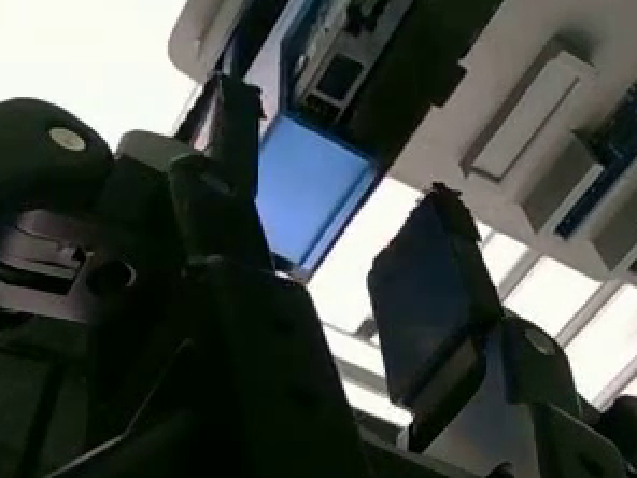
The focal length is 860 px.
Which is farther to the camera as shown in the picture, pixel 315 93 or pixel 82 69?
pixel 82 69

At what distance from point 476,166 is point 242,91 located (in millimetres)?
192

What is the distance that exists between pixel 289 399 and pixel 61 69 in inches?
10.39

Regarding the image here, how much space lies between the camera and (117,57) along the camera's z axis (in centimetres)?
31.2

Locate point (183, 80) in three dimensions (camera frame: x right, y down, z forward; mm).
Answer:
(-51, -59, 318)

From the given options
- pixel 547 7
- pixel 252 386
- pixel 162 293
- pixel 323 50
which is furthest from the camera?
pixel 547 7

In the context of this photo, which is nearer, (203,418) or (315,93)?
(203,418)

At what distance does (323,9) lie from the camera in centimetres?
16.4

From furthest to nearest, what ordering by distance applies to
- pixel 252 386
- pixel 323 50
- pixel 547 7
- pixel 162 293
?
pixel 547 7 → pixel 323 50 → pixel 162 293 → pixel 252 386

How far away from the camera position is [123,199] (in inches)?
4.27

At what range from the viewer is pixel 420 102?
15.7 centimetres

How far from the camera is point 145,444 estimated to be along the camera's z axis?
3.07 inches

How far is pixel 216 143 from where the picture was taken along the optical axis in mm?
129

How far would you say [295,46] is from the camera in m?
0.170

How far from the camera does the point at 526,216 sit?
344 millimetres

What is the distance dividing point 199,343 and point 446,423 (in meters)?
0.050

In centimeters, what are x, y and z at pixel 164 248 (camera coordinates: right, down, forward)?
(-1.9, 0.1, 10.4)

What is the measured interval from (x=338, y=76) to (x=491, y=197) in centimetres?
19.5

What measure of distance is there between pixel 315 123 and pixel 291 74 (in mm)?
13

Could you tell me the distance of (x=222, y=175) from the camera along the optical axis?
11.9 centimetres

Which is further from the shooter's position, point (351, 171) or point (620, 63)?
point (620, 63)

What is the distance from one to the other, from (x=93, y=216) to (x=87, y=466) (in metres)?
0.038

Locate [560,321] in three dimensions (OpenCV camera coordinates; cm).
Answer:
(10.7, 3.7, 38.4)
